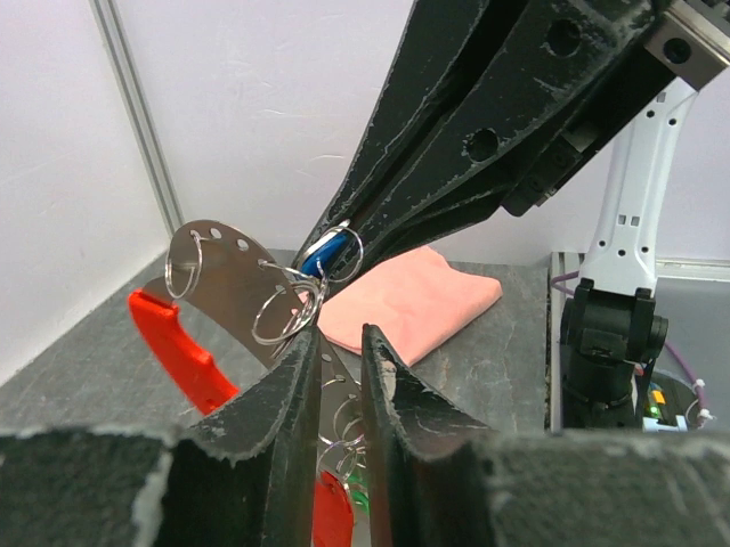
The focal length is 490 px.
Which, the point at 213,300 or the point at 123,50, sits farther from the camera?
the point at 123,50

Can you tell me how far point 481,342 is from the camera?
2.110 ft

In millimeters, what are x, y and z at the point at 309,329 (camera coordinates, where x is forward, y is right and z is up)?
(141, -16, -16)

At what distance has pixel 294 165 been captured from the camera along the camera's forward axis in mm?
863

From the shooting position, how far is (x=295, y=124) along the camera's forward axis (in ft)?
2.693

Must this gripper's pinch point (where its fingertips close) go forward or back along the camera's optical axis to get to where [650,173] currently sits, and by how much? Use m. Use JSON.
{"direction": "forward", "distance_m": 0.282}

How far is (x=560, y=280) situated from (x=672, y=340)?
0.166 metres

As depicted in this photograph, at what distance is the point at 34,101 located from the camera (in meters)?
0.707

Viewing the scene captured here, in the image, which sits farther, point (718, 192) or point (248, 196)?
point (248, 196)

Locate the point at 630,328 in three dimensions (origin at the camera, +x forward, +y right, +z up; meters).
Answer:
(0.453, 0.240, -0.050)

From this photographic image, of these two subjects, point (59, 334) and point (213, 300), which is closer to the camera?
point (213, 300)

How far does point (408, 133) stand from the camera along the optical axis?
143 millimetres

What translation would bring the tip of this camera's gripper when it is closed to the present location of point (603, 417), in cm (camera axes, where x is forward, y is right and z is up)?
(36.5, 25.3, -13.0)

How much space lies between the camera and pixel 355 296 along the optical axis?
28.57 inches

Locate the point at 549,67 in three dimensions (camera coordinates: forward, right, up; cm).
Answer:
(11.3, 4.2, 4.7)

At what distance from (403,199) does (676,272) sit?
0.729 metres

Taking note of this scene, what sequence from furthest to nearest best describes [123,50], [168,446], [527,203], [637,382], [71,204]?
[123,50] > [71,204] > [637,382] > [527,203] > [168,446]

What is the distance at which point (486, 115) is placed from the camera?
0.128 m

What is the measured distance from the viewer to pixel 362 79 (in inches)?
29.55

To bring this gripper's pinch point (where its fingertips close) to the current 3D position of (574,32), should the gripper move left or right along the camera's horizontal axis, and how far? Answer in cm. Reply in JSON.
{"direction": "right", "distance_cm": 5.3}

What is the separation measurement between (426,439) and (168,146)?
0.967m

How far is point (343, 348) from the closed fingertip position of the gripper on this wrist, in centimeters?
51.1

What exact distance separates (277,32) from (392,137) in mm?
706

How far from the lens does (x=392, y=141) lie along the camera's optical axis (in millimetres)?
145

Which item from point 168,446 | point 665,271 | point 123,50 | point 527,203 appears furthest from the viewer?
point 123,50

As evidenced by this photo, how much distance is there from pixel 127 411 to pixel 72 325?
26.2 centimetres

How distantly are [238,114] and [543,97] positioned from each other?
80.3 cm
